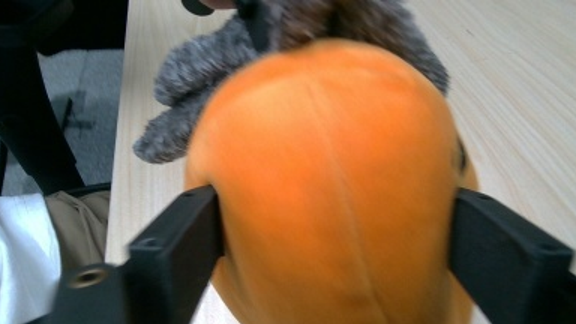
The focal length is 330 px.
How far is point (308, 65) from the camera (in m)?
0.095
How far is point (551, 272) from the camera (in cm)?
6.2
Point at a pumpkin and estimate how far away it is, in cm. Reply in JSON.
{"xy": [323, 150], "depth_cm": 7.4}
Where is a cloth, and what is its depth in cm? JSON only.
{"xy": [21, 269], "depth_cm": 24.4}
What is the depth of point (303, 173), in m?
0.076
